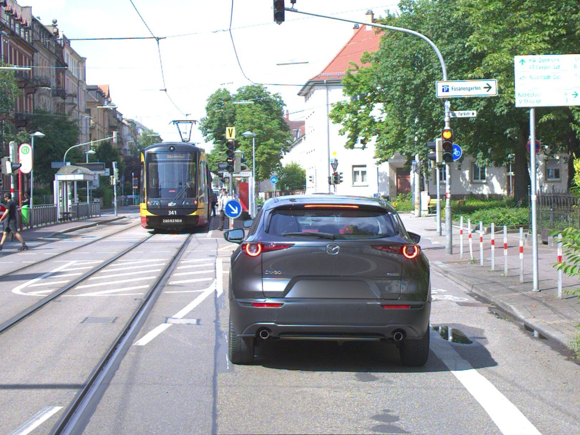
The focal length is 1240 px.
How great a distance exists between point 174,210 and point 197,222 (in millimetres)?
1346

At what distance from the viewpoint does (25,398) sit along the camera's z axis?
9.26 m

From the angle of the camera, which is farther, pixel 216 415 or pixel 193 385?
pixel 193 385

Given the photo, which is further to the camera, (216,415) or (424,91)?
(424,91)

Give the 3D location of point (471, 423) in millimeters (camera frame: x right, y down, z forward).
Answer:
(1247, 1410, 8546)

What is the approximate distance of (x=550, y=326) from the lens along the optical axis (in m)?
15.3

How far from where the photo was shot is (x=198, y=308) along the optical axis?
16.6 m

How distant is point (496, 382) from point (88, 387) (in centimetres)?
340

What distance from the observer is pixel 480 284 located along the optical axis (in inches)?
825

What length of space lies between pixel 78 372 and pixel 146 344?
2.00 m

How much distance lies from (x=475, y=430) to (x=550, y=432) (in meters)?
0.51

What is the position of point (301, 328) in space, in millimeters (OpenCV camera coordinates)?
(91, 923, 10391)

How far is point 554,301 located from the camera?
1712cm

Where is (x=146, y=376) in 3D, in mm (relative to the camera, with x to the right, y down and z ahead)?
(-1196, 1316, 10346)

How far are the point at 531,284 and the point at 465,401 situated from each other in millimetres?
10691

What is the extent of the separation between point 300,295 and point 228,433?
2.64 metres

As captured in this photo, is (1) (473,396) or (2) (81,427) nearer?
(2) (81,427)

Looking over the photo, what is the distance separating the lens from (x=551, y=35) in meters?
36.6

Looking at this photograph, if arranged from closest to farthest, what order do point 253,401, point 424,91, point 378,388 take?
point 253,401, point 378,388, point 424,91

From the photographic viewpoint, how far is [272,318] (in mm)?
10441

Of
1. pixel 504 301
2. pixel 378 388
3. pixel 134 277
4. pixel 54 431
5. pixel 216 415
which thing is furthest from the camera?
pixel 134 277

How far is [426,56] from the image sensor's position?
165 feet

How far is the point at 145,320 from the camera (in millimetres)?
14886
